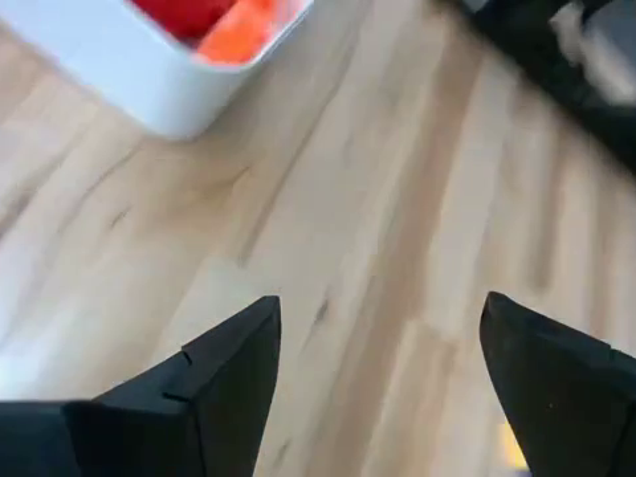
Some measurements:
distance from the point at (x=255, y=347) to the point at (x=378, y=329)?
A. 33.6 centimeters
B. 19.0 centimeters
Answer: B
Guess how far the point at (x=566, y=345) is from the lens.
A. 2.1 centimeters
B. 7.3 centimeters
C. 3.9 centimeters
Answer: B
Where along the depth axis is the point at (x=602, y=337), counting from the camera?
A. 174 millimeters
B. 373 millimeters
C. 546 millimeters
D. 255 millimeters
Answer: B
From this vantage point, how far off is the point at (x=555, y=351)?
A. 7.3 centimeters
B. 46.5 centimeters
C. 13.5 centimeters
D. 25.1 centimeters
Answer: A
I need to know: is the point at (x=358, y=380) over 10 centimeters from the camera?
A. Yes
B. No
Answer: A
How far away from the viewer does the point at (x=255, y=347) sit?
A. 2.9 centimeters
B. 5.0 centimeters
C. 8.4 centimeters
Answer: C
